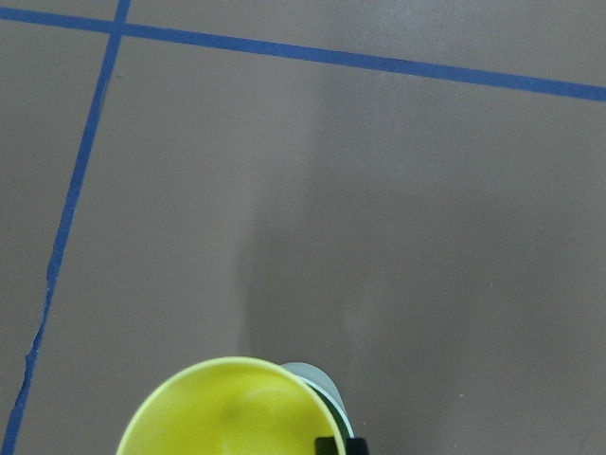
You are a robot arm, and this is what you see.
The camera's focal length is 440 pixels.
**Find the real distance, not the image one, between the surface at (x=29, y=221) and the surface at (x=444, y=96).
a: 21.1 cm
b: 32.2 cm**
b

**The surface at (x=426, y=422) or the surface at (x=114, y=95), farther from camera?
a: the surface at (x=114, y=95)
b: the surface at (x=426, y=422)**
a

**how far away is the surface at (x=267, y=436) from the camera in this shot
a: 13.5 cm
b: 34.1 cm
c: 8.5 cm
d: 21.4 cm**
d

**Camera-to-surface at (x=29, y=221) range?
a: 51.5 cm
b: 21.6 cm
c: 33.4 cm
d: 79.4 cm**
c

